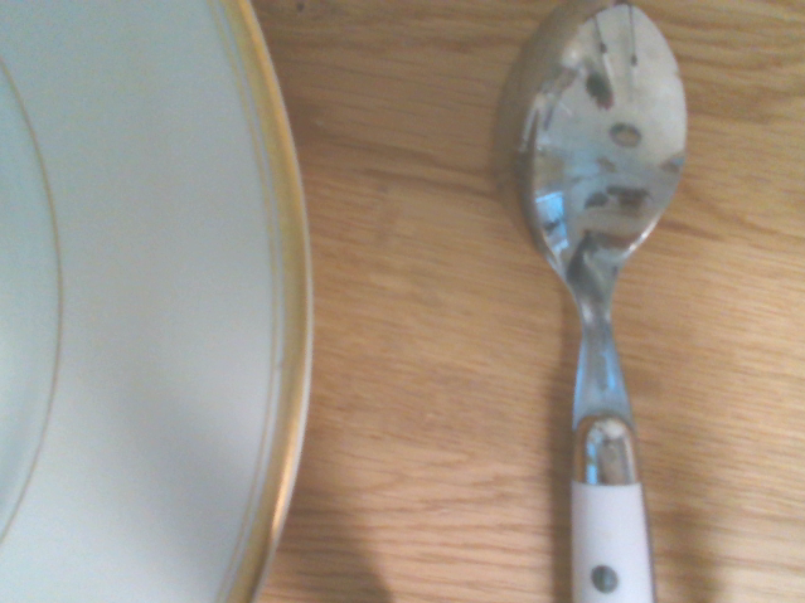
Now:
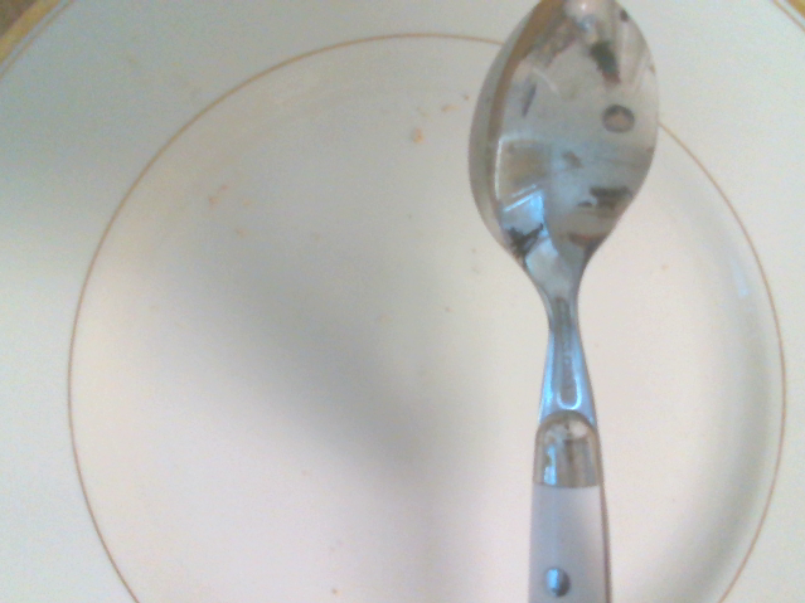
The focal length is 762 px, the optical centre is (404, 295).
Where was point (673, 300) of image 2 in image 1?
out of view
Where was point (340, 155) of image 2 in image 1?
out of view
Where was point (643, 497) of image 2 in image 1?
out of view
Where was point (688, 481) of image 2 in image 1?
out of view
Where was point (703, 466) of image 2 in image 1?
out of view
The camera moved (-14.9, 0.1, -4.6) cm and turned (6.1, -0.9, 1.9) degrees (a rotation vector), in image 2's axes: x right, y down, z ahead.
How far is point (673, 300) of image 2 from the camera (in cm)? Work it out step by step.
Same point in image 1: out of view, so can't triangulate
Depth ≈ 18.9 cm
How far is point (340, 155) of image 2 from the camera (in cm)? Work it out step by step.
Same point in image 1: out of view, so can't triangulate
Depth ≈ 19.2 cm
